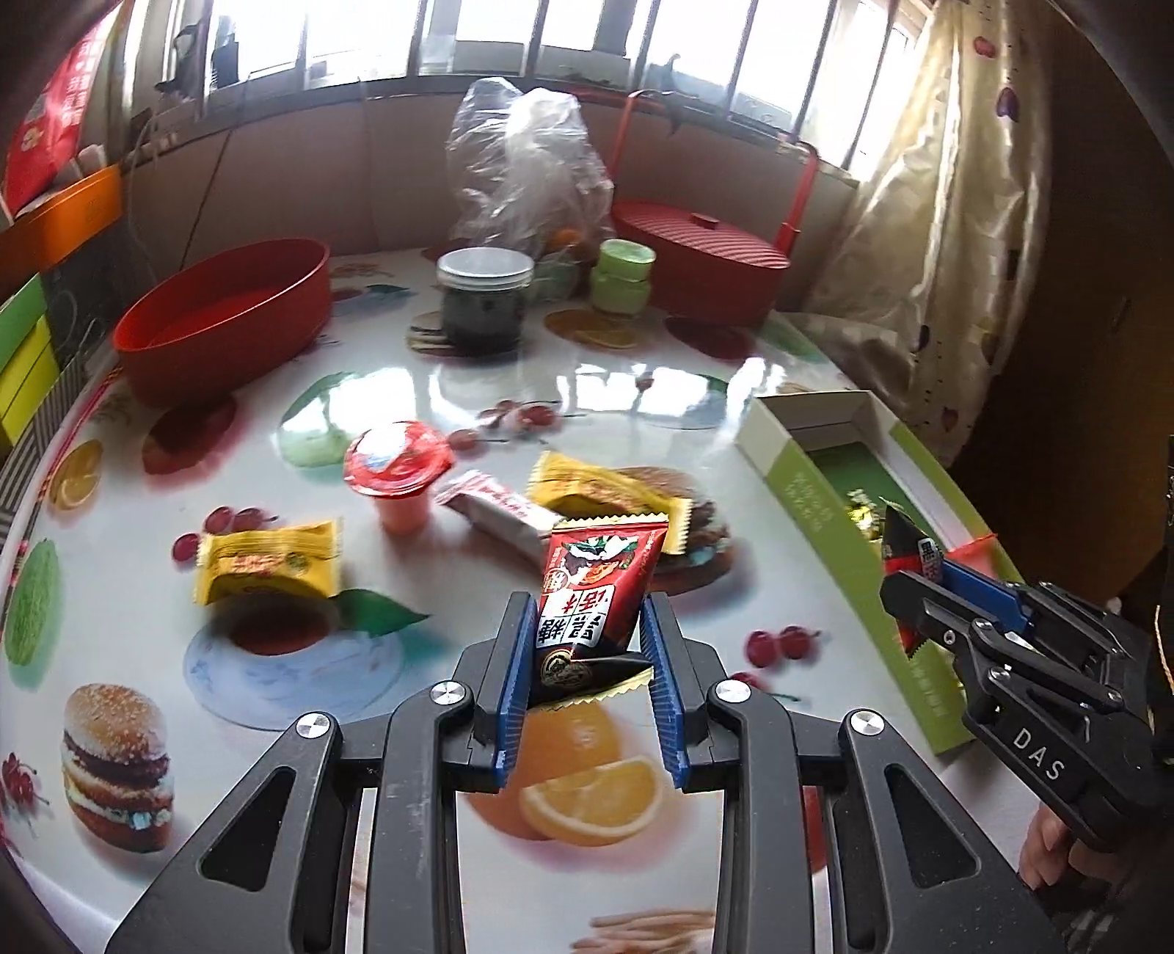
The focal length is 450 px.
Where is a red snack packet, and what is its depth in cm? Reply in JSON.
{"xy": [601, 561], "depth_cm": 11.3}
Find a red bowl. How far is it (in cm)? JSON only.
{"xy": [275, 312], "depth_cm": 24.8}
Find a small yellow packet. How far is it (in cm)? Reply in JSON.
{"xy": [299, 561], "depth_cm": 16.7}
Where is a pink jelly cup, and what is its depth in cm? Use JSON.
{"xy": [393, 465], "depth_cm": 18.0}
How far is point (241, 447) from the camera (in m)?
0.22
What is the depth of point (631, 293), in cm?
37.1
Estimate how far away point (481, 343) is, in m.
0.32
